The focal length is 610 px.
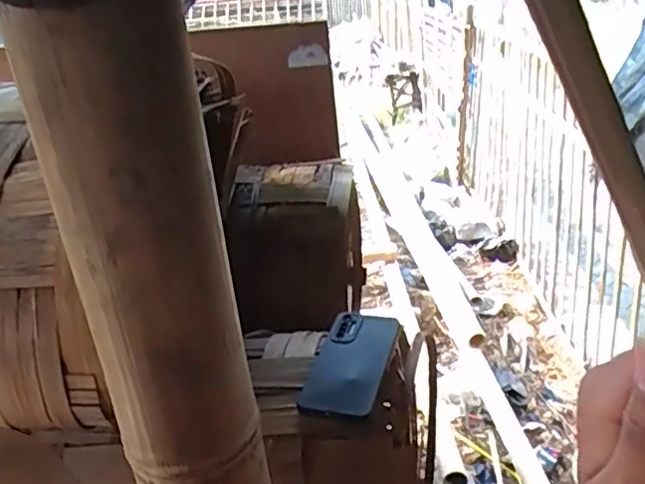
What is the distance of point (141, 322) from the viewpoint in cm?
31.4

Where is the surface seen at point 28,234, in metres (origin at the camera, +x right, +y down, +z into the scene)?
(-0.225, -0.006, 0.464)

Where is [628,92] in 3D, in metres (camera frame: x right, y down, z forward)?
(0.767, -0.375, 1.521)

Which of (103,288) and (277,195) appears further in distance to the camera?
(277,195)

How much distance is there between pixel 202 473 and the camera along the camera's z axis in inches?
14.02

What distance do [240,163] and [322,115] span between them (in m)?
0.224

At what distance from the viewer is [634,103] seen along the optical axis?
1480 mm

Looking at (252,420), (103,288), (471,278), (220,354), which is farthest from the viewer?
(471,278)

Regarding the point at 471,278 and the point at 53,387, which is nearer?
the point at 53,387

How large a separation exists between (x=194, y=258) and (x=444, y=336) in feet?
7.055

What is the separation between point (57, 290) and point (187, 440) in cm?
18.2

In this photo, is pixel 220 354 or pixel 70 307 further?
pixel 70 307

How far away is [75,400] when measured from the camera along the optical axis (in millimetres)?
473

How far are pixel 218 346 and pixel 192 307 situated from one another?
1.22 inches

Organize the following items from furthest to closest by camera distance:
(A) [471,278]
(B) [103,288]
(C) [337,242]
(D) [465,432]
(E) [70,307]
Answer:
1. (A) [471,278]
2. (D) [465,432]
3. (C) [337,242]
4. (E) [70,307]
5. (B) [103,288]

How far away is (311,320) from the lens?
36.12 inches

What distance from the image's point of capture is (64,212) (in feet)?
0.962

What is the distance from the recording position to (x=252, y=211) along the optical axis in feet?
3.080

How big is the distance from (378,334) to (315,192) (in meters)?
0.307

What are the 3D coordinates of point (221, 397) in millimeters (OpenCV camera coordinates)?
(-58, 89, 348)

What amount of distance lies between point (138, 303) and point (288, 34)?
92.8 centimetres

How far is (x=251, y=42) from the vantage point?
1104 millimetres

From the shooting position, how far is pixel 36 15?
0.253 m
